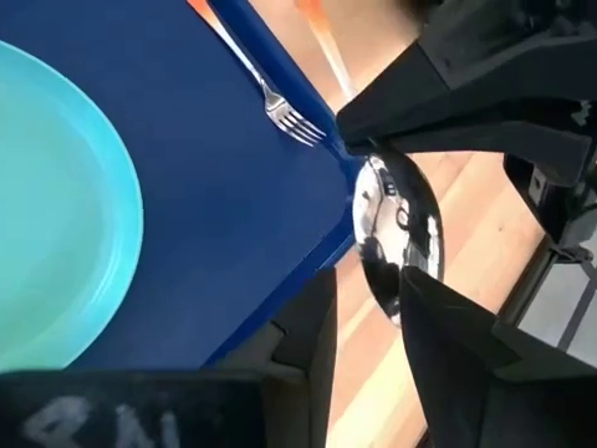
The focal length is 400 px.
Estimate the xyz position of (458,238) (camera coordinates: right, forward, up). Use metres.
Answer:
(0.194, 0.478, -0.017)

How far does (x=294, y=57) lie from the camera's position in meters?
0.407

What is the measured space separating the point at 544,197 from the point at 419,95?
10.5 centimetres

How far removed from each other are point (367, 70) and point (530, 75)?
0.353 m

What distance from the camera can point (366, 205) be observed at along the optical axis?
0.125 metres

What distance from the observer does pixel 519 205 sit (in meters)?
0.524

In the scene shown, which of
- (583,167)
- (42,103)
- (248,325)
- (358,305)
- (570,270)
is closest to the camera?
(583,167)

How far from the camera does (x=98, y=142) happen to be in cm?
32.2

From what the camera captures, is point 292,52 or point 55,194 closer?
point 55,194

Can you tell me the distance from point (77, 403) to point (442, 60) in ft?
0.419

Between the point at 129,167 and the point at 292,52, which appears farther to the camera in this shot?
the point at 292,52

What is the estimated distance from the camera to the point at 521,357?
0.059 m

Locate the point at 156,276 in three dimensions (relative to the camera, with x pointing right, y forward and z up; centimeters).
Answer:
(-11.6, 34.0, -4.3)

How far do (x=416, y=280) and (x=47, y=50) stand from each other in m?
0.349

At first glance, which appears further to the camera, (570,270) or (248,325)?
(570,270)

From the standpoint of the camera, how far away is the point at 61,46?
32.6 cm

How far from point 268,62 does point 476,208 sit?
0.305 m

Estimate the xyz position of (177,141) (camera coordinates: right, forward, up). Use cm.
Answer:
(-10.3, 35.5, 7.1)

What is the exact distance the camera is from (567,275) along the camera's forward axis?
5.693 ft

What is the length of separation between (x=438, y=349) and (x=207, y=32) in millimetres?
371

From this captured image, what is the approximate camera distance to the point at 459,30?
12.5cm

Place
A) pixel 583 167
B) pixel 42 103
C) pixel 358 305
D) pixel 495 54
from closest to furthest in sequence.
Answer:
pixel 495 54, pixel 583 167, pixel 42 103, pixel 358 305

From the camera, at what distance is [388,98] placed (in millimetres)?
130
